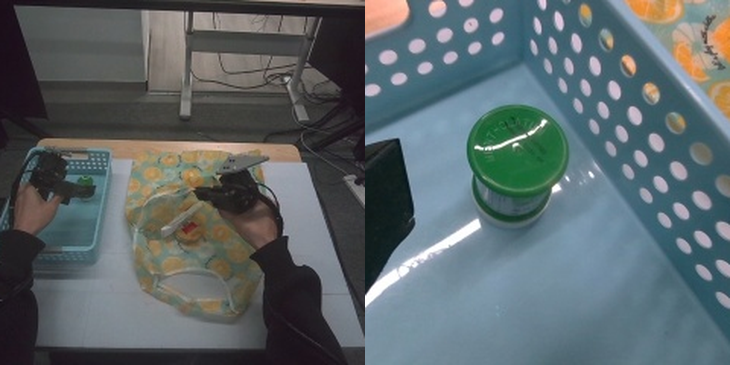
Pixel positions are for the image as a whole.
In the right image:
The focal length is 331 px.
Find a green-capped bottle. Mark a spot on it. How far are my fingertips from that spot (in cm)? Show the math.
Where the fingertips would meet: at (565, 168), depth: about 10.8 cm
Green-capped bottle: at (517, 163), depth: about 12.7 cm
Forward = object depth - fingertip depth = 12.7 - 10.8 = 1.9 cm
Right of the fingertips: about -1.7 cm
Down from the fingertips: about -0.3 cm
Straight-line distance = sqrt(forward^2 + right^2 + down^2) = sqrt(1.9^2 + (-1.7)^2 + (-0.3)^2) = 2.6 cm
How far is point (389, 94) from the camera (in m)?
0.177
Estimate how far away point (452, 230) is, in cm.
16.8
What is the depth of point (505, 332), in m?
0.155
